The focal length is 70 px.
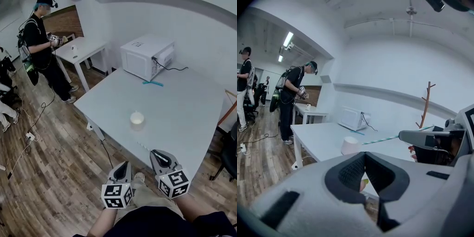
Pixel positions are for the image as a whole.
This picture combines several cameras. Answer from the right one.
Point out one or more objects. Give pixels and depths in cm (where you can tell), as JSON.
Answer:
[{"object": "cup", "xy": [351, 146], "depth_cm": 35.7}, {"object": "straw", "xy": [387, 138]}]

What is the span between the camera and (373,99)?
1.30 meters

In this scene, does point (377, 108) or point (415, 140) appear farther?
point (377, 108)

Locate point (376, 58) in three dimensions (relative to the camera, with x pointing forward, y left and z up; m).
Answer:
(1.128, -0.398, 1.239)

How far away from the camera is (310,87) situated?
8.260ft

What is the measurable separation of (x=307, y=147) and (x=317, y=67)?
3074 millimetres

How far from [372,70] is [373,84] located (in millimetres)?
323

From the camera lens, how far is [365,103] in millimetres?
1377

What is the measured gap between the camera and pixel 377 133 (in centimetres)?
101.1

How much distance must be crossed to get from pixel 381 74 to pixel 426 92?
2.720 feet

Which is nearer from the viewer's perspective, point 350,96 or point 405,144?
point 405,144

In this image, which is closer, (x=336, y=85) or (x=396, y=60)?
(x=396, y=60)

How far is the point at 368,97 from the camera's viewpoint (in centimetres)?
135.0

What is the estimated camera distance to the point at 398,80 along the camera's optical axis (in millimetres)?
958

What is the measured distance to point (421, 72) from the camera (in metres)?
0.76

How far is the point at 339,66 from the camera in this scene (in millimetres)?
1565

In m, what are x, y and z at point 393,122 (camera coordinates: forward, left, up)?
(1.121, -0.662, -0.071)

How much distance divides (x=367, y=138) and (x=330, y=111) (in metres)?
1.40
